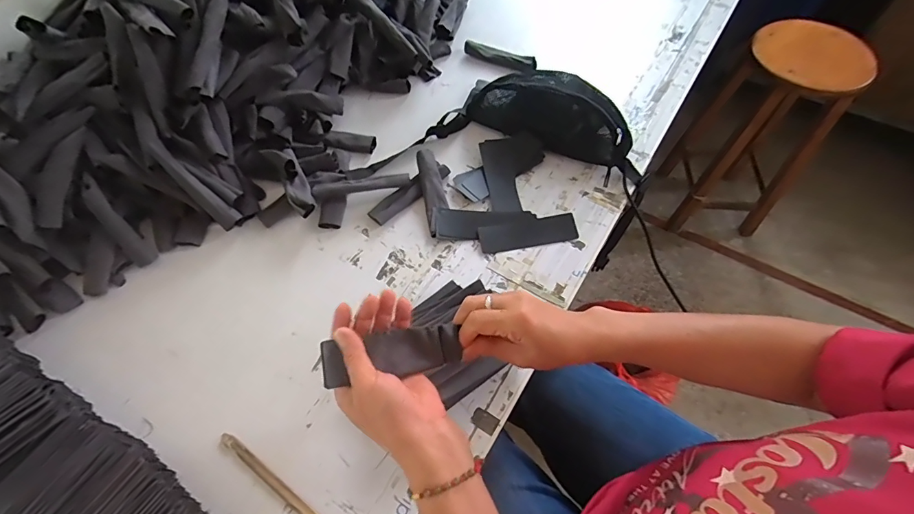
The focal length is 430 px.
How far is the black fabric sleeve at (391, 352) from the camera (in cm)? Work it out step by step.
Edge pixels: (322, 365), (460, 344)
Real size: about 12.9 cm
Apparent size = sqrt((460 - 322)^2 + (365 - 344)^2) = 140 px
Distance from the camera = focal length * real size / apparent size = 430 * 12.9 / 140 = 39.6 cm
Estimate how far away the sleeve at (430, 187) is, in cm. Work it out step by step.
Edge pixels: (418, 150), (435, 235)
Real size: about 13.9 cm
Apparent size = sqrt((435 - 418)^2 + (235 - 150)^2) = 87 px
Distance from the camera = focal length * real size / apparent size = 430 * 13.9 / 87 = 68.7 cm
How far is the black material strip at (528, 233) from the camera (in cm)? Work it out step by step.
Edge pixels: (478, 242), (575, 225)
Real size: about 15.0 cm
Apparent size = sqrt((575 - 478)^2 + (242 - 225)^2) = 98 px
Distance from the camera = focal length * real size / apparent size = 430 * 15.0 / 98 = 65.8 cm
